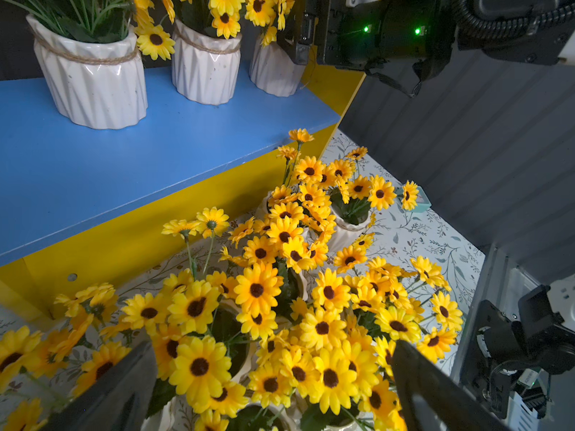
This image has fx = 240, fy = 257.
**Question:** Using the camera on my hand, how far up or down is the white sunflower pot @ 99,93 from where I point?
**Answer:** Up by 8cm.

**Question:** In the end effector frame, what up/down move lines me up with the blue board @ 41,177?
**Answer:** Up by 2cm.

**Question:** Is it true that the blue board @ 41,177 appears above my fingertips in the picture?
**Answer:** Yes.

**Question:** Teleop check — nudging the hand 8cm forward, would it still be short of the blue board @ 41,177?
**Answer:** Yes.

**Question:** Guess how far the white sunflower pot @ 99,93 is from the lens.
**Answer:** 23cm.

